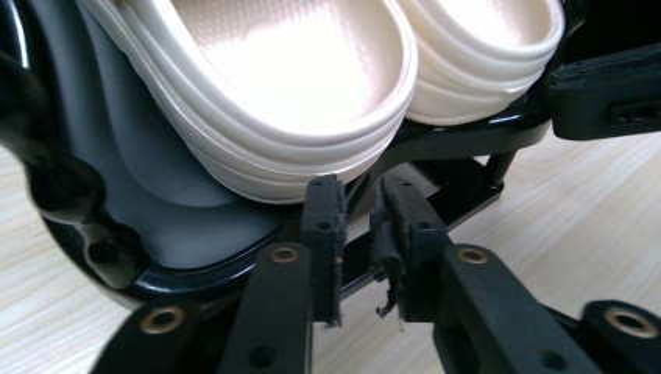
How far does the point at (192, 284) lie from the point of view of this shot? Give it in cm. 11.6 cm
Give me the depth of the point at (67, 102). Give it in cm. 14.1 cm
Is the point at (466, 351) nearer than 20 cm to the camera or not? yes
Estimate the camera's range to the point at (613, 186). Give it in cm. 29.7 cm
